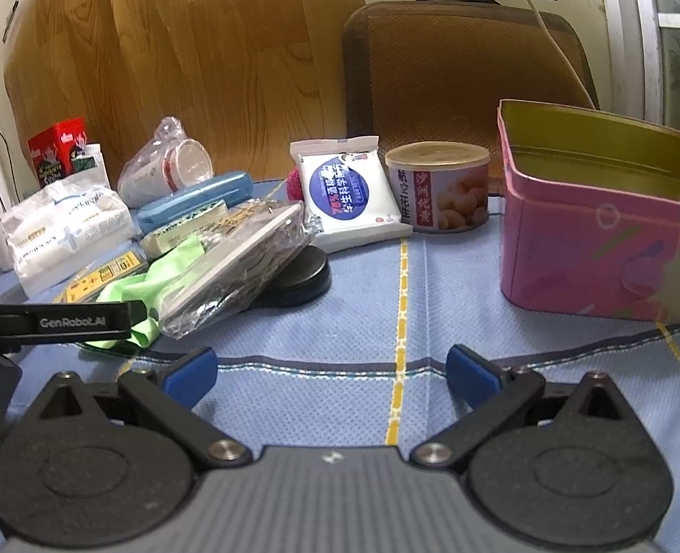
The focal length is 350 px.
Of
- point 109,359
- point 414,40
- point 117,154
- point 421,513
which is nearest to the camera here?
point 421,513

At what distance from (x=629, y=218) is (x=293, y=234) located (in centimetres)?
18.3

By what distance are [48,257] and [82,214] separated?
0.065 meters

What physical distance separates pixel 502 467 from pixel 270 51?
21.24 inches

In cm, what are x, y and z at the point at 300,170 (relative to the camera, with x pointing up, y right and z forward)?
(8.5, -3.2, 26.7)

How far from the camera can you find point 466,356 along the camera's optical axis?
0.366 feet

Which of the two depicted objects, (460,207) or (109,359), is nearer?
(109,359)

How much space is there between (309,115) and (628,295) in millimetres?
467

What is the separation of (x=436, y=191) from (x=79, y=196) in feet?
1.247

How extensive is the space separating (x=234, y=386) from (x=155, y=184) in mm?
397

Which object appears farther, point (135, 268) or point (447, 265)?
point (135, 268)

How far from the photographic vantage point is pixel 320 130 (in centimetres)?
48.7

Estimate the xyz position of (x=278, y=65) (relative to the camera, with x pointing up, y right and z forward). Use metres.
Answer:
(0.310, -0.090, 0.440)

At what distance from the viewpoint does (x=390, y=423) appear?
131mm

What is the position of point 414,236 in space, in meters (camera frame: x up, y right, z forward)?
(0.029, 0.055, 0.253)

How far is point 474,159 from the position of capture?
22.6 centimetres

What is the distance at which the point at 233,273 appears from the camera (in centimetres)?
18.0

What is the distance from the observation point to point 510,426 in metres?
0.067

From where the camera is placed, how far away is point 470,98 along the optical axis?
0.394m

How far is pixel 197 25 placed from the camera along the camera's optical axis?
1.308ft

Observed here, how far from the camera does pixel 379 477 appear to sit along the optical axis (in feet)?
0.167

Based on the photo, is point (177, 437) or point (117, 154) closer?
point (177, 437)

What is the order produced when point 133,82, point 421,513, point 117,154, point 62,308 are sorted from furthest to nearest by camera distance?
1. point 117,154
2. point 133,82
3. point 62,308
4. point 421,513
